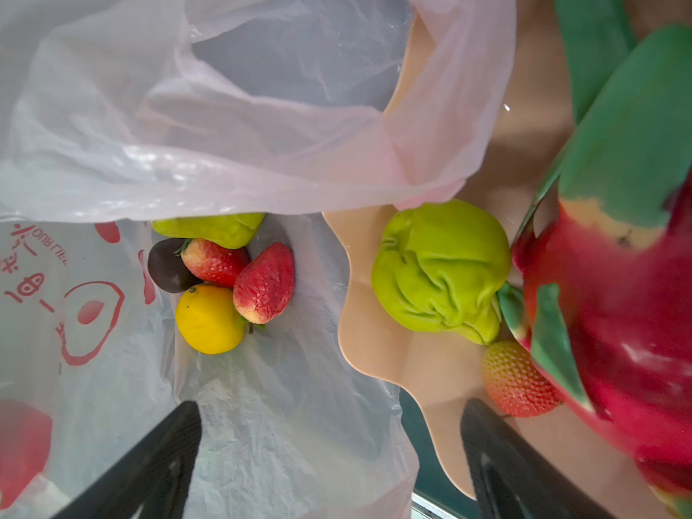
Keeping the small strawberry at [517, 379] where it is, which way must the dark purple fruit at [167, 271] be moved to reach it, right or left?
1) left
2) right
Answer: 2
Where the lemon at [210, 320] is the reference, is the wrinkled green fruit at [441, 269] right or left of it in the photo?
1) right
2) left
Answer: 1
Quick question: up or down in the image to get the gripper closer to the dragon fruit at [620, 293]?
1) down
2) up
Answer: 2
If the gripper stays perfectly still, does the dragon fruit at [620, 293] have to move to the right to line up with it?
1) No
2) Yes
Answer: 1
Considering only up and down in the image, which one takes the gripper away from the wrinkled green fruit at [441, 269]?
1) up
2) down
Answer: 2
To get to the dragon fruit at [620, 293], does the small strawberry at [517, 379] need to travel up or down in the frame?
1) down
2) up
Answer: 2
